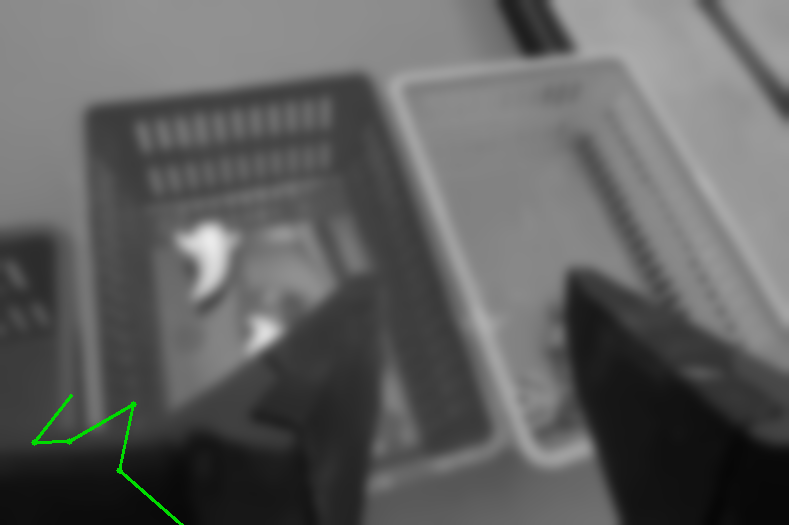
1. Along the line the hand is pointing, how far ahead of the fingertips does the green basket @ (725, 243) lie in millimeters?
125
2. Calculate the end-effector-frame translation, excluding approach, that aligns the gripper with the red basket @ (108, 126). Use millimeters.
left 119 and up 1
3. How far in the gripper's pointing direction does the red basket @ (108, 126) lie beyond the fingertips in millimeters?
129
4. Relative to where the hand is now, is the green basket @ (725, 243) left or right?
right
